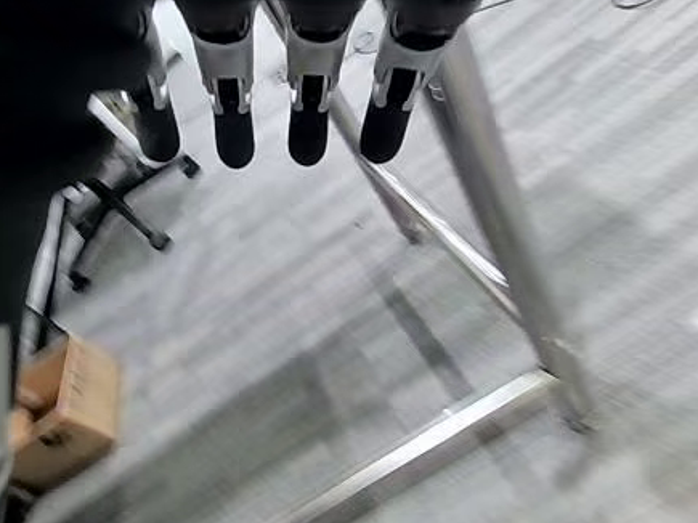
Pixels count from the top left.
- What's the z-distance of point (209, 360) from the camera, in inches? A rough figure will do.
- 38 in
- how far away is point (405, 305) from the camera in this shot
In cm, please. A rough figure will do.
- 90 cm
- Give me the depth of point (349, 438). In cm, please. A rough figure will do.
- 82 cm
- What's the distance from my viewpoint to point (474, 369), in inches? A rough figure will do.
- 32 in
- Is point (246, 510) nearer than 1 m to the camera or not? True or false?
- True
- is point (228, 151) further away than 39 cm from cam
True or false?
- False
